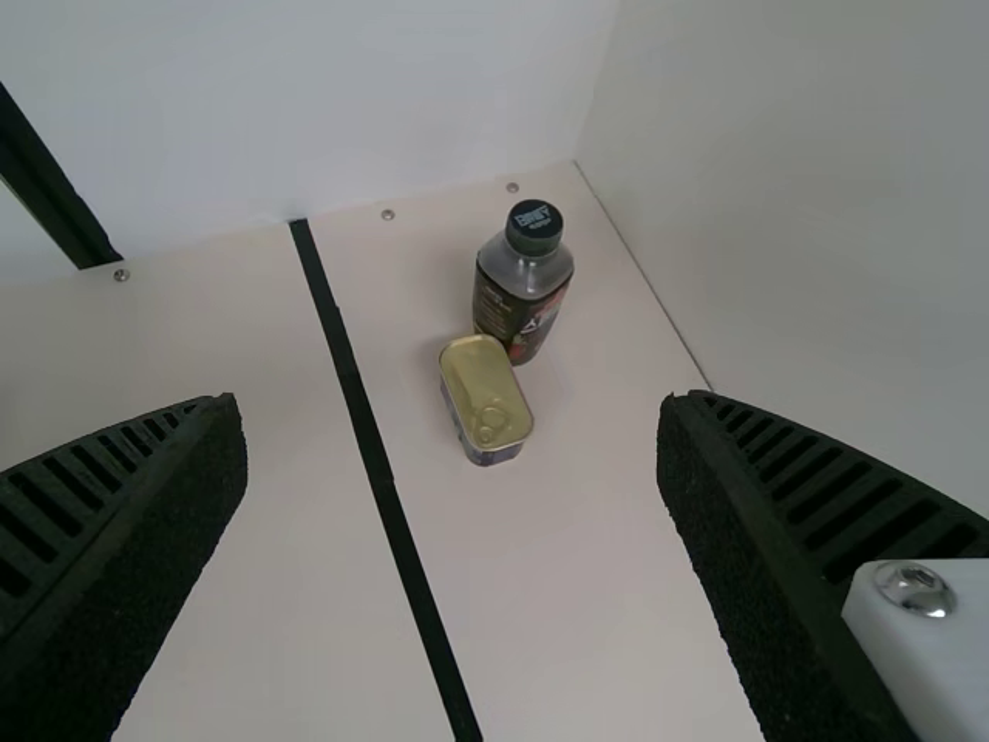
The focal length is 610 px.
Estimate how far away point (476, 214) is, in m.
0.642
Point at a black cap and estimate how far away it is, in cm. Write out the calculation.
Position in the image: (533, 231)
Edges: (506, 228), (561, 228)
Span in the image = 561 − 506 = 55 px
Real span ≈ 3.9 cm
Depth = focal length × real span / span in the image = 610 × 3.9 / 55 = 43.3 cm
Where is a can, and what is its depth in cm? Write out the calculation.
Position in the image: (486, 402)
Edges: (450, 411), (518, 385)
Span in the image = √((518 − 450)² + (411 − 385)²) = 73 px
Real span ≈ 5.9 cm
Depth = focal length × real span / span in the image = 610 × 5.9 / 73 = 49.3 cm
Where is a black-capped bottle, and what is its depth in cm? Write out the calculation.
Position in the image: (523, 277)
Edges: (476, 262), (562, 295)
Span in the image = √((562 − 476)² + (295 − 262)²) = 92 px
Real span ≈ 7.1 cm
Depth = focal length × real span / span in the image = 610 × 7.1 / 92 = 47.1 cm
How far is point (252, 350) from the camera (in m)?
0.540
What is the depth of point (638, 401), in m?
0.555
